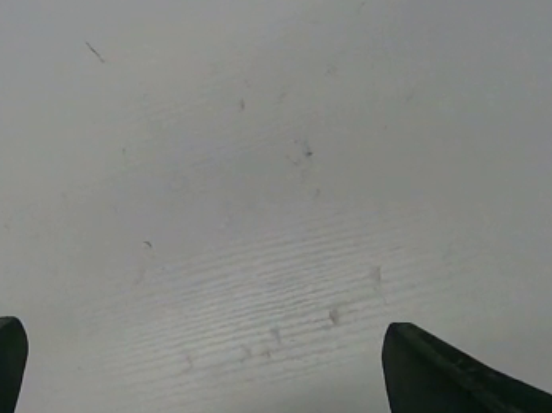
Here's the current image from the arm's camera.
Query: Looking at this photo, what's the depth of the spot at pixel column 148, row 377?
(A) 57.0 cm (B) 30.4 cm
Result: B
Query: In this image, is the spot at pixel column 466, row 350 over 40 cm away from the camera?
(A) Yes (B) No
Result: B
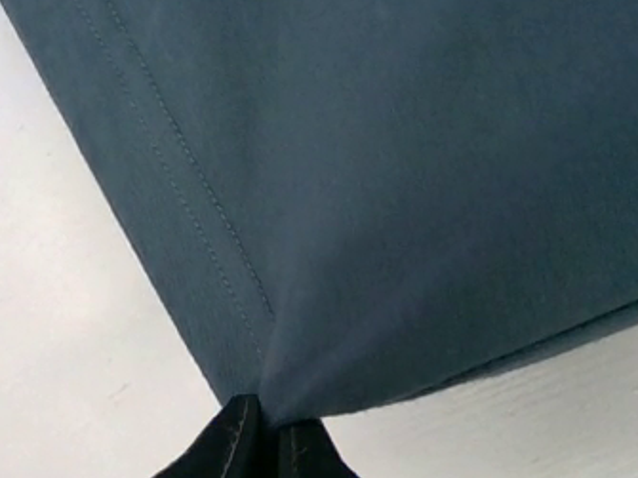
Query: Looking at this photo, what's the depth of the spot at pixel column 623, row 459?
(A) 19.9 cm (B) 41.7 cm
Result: A
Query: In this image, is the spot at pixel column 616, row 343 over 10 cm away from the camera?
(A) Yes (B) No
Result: A
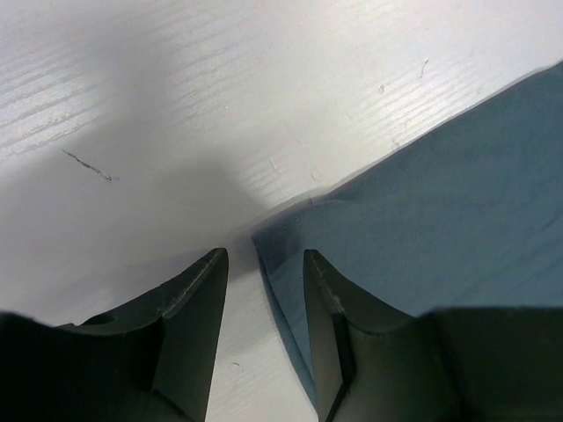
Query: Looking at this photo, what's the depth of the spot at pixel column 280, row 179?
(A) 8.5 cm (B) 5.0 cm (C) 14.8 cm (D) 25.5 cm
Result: C
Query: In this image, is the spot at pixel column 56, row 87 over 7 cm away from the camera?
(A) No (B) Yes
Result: B
